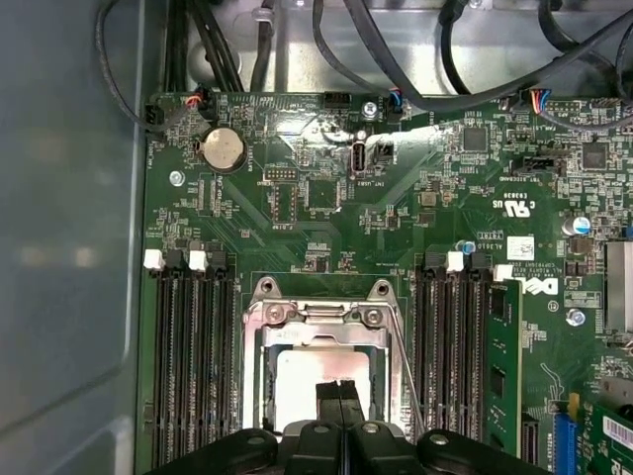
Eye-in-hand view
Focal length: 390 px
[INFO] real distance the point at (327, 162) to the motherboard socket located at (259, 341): 9.3 cm
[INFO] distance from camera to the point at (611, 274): 18.3 cm
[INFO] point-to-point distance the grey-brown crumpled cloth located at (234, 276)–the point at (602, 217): not visible
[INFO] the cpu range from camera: 18.0 cm
